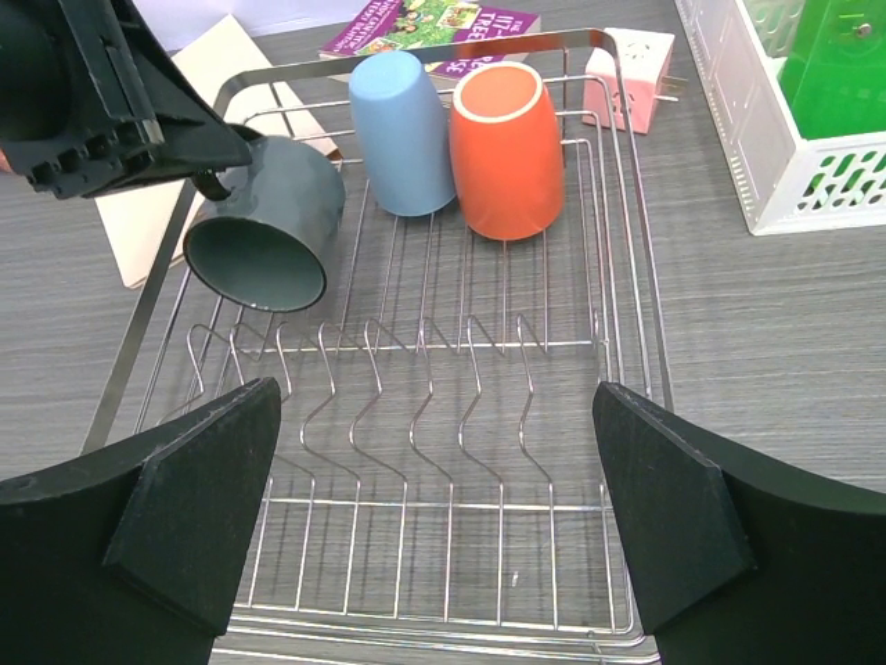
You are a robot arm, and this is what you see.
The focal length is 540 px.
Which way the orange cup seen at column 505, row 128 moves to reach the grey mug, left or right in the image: left.
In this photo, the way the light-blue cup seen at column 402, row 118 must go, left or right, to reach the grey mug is left.
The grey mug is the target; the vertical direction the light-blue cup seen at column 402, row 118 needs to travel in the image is down.
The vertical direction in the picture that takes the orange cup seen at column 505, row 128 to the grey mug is down.
